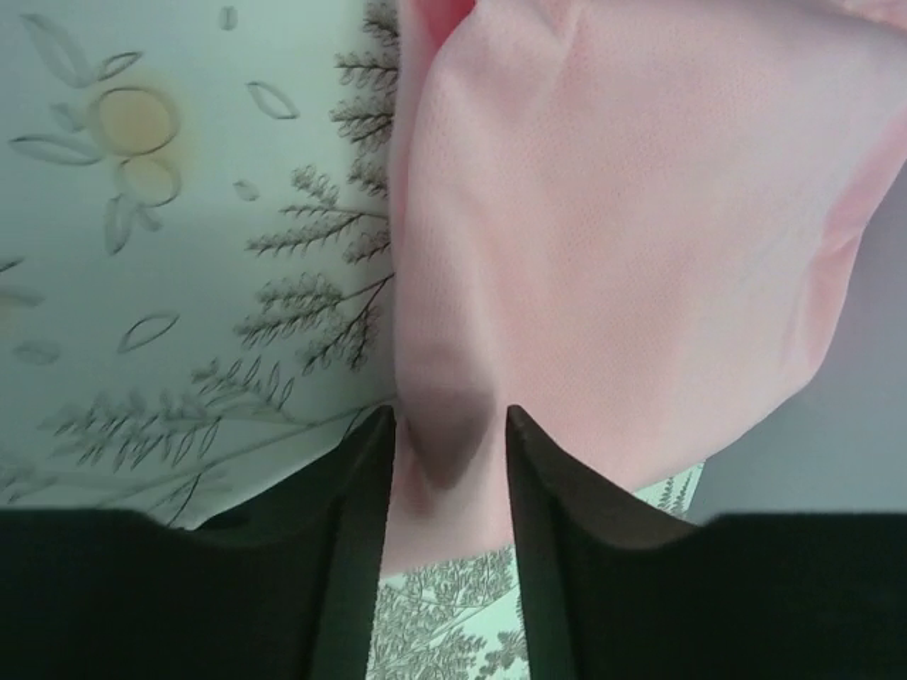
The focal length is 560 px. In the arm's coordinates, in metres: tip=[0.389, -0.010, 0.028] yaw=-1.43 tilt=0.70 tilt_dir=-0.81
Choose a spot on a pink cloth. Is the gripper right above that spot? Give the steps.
Pink cloth: at (638, 187)
Where the gripper would land: (448, 417)
Error right in the picture ~ 0.061 m
Error up in the picture ~ 0.054 m
Picture right, in the arm's axes = (cos(yaw), sin(yaw)) = (cos(-1.43), sin(-1.43)) = (0.140, -0.990)
Picture up, in the arm's axes = (-sin(yaw), cos(yaw)) = (0.990, 0.140)
Move = error right * picture right + error up * picture up = 0.061 * (0.140, -0.990) + 0.054 * (0.990, 0.140) = (0.062, -0.053) m
Target = tip + move = (0.389, -0.010) + (0.062, -0.053) = (0.451, -0.063) m
Length of the move = sqrt(0.062**2 + (-0.053)**2) = 0.082 m
Lined up (within 0.02 m)? 0.082 >= 0.02, so no
